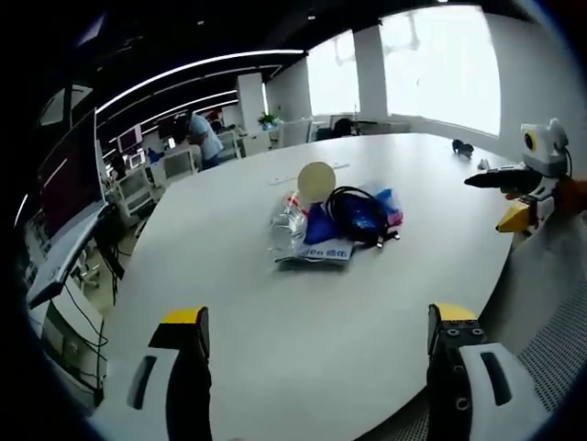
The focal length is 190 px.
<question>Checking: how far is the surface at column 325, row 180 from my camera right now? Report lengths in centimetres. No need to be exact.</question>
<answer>The depth is 33 centimetres.</answer>
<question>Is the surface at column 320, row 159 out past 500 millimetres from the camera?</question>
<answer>yes</answer>
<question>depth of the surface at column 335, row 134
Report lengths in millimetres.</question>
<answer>Maybe 2537 millimetres.</answer>
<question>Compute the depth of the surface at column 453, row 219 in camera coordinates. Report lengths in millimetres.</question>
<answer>Roughly 325 millimetres from the viewpoint.</answer>
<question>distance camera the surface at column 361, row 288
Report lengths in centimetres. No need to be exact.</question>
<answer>23 centimetres from the camera.</answer>
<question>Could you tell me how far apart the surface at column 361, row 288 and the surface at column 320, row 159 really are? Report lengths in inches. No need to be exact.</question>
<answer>I'd say 26 inches.</answer>
